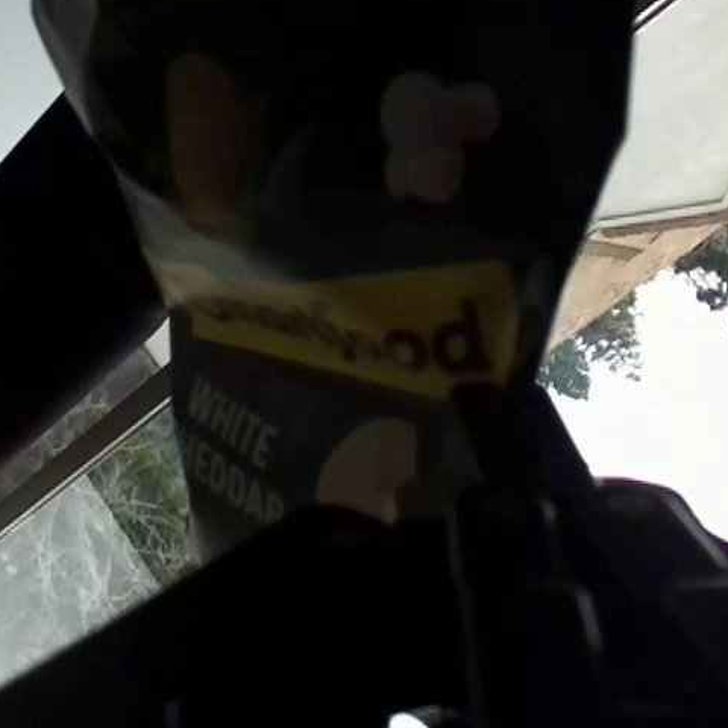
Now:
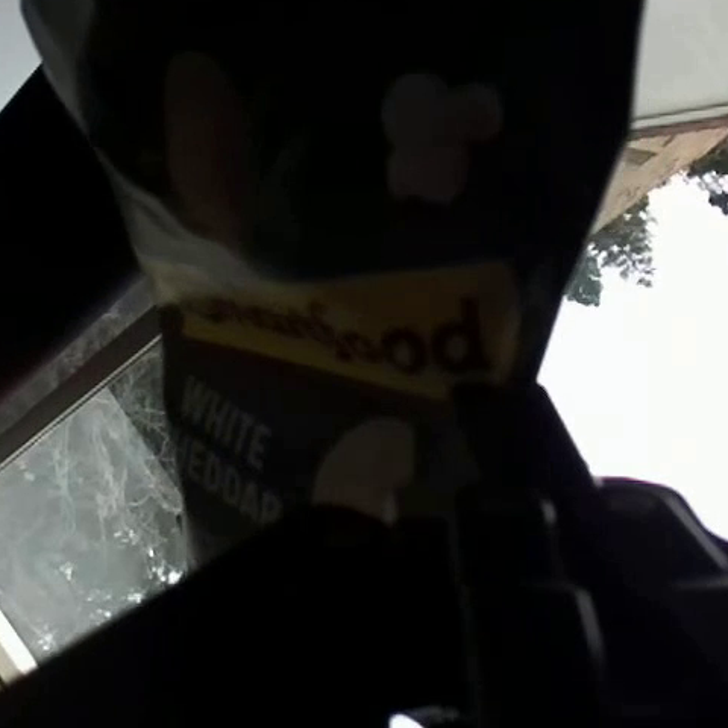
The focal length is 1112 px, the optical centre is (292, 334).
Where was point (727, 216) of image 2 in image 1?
[714, 311]
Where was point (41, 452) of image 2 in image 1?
[24, 544]
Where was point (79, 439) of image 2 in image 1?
[63, 530]
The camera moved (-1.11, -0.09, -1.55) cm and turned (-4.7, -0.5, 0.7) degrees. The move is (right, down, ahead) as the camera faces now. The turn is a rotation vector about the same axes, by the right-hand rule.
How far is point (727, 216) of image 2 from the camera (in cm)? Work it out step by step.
In image 1: (714, 311)
Lens distortion: small
Without the rotation = (714, 311) rotated by (4.7, 0.5, -0.7) degrees = (727, 214)
Parallax in y = 214 - 216 = -2 px, too small to triangulate
Depth: about 199.9 cm
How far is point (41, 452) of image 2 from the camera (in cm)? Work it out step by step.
In image 1: (24, 544)
Lens distortion: small
Without the rotation = (24, 544) rotated by (4.7, 0.5, -0.7) degrees = (39, 454)
Parallax in x = 39 - 41 = -2 px, too small to triangulate
Depth: about 239.8 cm
